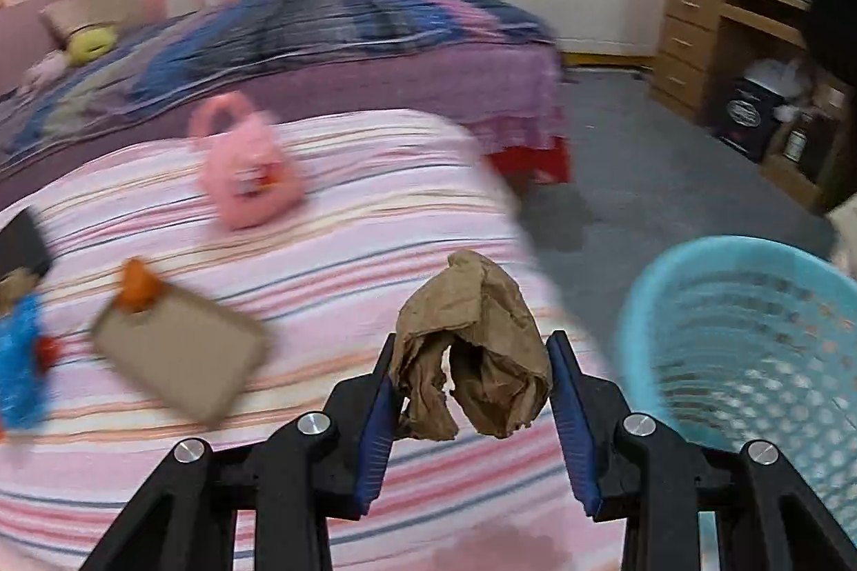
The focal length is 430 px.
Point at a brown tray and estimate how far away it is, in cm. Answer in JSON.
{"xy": [182, 354], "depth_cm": 20.0}
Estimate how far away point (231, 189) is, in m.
0.261
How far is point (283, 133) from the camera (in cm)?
39.2
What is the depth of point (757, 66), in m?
1.534
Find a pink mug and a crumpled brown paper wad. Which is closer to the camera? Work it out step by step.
Pink mug: pixel (244, 174), depth ≈ 26.1 cm
Crumpled brown paper wad: pixel (472, 347), depth ≈ 10.1 cm
Comparison: 10.1 < 26.1
Closer: crumpled brown paper wad
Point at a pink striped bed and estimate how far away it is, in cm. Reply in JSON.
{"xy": [440, 525], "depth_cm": 14.3}
